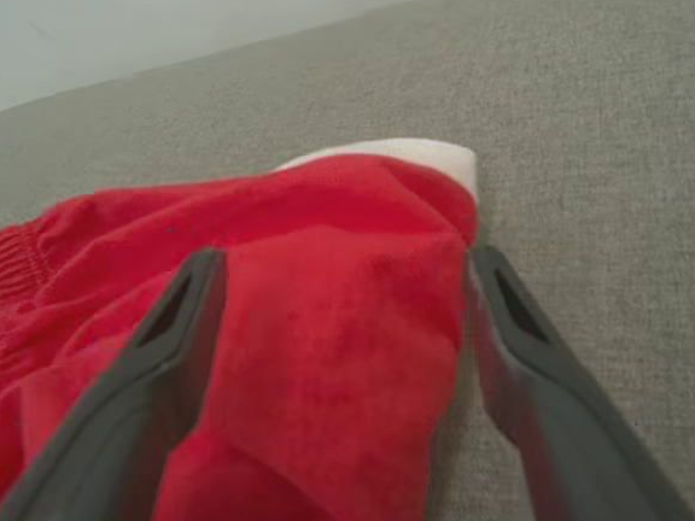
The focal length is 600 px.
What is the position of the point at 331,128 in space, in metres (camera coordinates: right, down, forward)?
(-0.006, -0.050, 0.220)

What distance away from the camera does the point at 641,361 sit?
4.54 inches

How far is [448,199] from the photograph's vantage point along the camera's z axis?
15.6 centimetres

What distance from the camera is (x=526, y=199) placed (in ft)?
0.51

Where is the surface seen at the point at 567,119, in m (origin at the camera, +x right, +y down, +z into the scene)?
(0.064, -0.041, 0.168)

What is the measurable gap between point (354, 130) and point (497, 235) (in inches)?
3.18

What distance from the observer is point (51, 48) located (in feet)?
1.98

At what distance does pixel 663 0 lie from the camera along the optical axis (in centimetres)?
19.2

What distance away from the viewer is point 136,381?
8.0 centimetres

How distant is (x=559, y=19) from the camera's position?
207mm

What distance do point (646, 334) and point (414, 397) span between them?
4.8 cm

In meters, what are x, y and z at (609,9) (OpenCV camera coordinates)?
(0.093, -0.089, 0.200)

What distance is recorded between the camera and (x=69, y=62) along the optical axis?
2.007ft

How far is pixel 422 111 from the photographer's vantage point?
20.1 cm
